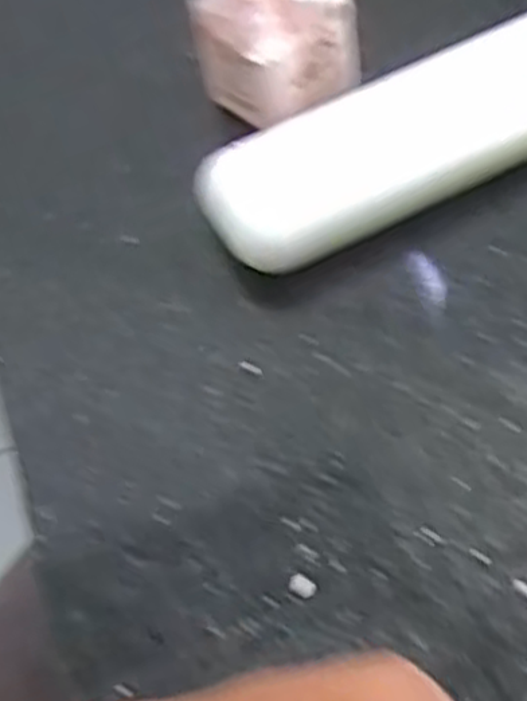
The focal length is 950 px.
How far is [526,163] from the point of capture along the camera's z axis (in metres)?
0.302

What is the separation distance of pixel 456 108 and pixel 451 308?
0.260ft

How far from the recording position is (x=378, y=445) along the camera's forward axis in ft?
0.848

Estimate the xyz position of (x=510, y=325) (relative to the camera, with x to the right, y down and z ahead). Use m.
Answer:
(0.072, -0.007, 0.274)

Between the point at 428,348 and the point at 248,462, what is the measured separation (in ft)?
0.203

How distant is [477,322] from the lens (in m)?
0.278

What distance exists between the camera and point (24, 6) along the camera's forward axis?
1020 mm

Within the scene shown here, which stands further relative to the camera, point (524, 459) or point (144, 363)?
point (144, 363)

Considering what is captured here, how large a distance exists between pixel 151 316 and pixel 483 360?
3.99 inches

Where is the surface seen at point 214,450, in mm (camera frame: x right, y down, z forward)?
(-13, 28, 266)

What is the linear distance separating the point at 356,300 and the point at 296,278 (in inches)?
0.80

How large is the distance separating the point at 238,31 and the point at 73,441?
14.3 cm

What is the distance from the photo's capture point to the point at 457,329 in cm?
27.7

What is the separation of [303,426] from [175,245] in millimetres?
80

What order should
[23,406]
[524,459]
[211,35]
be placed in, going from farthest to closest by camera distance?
1. [211,35]
2. [23,406]
3. [524,459]

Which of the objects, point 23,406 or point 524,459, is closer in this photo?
point 524,459

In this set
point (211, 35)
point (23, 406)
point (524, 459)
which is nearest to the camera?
point (524, 459)

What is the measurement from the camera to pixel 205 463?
0.865 feet

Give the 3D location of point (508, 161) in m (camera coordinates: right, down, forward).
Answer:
(0.078, -0.060, 0.295)

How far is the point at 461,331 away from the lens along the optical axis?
277 mm

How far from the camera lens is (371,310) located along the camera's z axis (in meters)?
0.286

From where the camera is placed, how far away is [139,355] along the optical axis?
28.6 cm

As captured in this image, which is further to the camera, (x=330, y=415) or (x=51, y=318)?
(x=51, y=318)
